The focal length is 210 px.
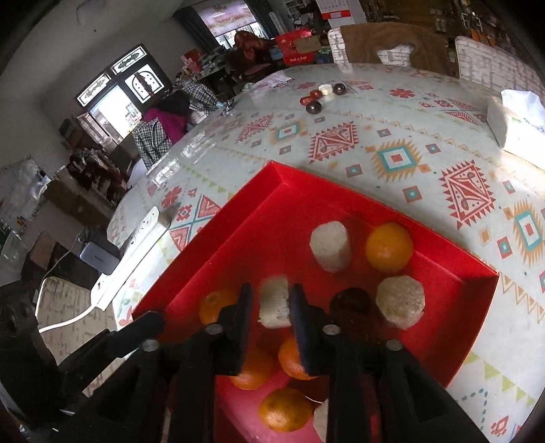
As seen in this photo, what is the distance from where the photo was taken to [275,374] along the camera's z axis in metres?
0.13

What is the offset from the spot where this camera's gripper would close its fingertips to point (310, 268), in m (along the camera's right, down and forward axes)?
(0.032, -0.010, 0.035)

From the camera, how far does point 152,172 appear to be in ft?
1.63

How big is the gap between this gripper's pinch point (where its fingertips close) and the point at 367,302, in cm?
6.1

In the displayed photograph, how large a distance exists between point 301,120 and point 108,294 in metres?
0.44

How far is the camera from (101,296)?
256 millimetres

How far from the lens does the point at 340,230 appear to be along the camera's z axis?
0.14 meters

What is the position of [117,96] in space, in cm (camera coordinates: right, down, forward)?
(-320.4, -292.3, 278.0)

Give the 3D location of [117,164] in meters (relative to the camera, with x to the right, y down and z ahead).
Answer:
(-3.120, -1.471, 3.289)

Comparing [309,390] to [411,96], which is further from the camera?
[411,96]

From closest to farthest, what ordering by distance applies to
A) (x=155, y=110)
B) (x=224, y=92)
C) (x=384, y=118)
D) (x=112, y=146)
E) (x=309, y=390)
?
(x=309, y=390) → (x=384, y=118) → (x=155, y=110) → (x=224, y=92) → (x=112, y=146)

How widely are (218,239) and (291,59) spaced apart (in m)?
2.65

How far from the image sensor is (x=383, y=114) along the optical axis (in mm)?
239

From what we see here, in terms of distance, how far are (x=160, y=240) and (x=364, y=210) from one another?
0.28 m

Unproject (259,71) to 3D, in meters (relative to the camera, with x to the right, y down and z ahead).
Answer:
(-0.138, -2.363, 2.329)

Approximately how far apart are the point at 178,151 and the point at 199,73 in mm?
3624

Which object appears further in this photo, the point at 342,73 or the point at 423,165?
the point at 342,73

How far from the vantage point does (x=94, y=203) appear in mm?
1726

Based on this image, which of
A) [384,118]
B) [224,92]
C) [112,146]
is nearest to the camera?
[384,118]

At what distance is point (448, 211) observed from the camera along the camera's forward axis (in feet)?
0.44

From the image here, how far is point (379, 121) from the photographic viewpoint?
23.4 centimetres

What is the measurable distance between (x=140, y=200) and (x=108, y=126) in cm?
459.1

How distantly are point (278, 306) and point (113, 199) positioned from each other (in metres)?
3.22

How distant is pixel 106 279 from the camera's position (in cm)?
26.3

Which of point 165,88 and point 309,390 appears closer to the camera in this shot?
point 309,390

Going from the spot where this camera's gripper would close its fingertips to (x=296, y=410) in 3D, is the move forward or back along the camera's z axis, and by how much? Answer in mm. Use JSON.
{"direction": "back", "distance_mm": 41}

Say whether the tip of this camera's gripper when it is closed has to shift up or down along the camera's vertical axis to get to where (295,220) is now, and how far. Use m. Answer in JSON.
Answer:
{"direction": "up", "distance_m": 0.050}
